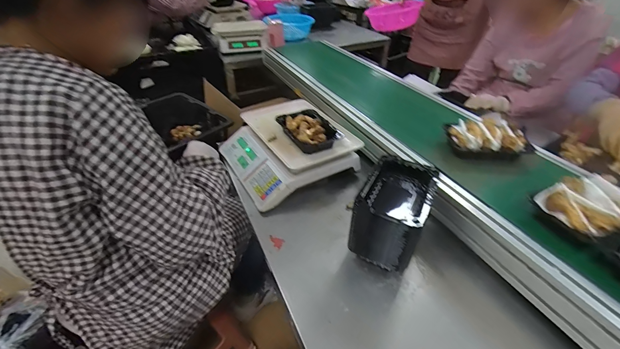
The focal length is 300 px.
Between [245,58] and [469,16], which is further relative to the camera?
[469,16]

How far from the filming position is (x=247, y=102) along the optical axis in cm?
168.8

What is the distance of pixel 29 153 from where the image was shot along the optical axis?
1.170 feet

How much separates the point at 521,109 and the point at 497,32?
43.5cm

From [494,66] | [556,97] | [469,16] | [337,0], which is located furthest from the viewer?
[337,0]

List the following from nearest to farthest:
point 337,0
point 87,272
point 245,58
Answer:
1. point 87,272
2. point 245,58
3. point 337,0

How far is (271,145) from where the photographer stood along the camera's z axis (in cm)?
83.4

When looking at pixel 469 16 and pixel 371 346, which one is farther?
pixel 469 16

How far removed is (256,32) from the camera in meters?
1.649

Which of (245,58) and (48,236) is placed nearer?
(48,236)

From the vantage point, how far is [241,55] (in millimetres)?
1588

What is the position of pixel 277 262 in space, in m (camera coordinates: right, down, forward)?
(-0.072, 0.195, 0.655)

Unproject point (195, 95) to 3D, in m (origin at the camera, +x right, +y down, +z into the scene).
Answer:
(-0.592, -0.410, 1.538)

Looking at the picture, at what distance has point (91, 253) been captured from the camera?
0.437 m

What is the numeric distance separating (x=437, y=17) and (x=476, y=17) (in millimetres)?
216

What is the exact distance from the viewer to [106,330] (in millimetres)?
544

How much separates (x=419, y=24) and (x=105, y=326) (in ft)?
7.112

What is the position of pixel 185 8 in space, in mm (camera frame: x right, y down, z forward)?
(-747, -994, 1787)

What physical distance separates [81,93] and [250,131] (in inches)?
21.11

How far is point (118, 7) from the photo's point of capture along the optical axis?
58.4cm

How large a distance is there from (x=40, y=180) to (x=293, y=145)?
539 mm

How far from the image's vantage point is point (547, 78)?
126.0cm

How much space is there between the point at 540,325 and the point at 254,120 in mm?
821
